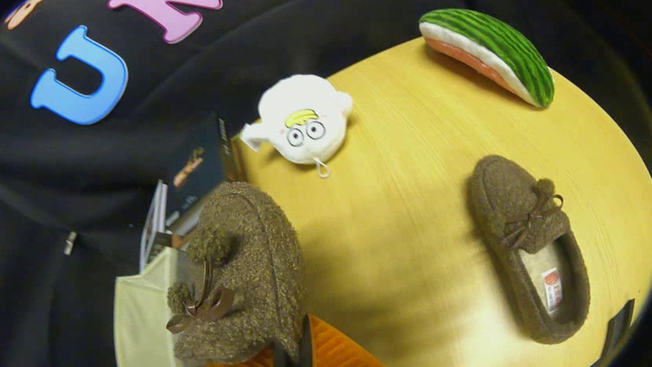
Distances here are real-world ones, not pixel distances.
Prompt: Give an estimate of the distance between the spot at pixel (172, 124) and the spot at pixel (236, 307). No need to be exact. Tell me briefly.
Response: It comes to 763 mm.

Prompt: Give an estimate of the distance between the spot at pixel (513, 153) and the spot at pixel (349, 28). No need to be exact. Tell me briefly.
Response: It comes to 587 mm.

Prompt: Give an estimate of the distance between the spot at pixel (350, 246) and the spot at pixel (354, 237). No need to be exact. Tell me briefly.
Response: It comes to 16 mm.

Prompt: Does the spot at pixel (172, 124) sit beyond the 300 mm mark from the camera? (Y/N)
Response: Y

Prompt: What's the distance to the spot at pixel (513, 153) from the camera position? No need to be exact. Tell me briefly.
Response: 287 mm or so.

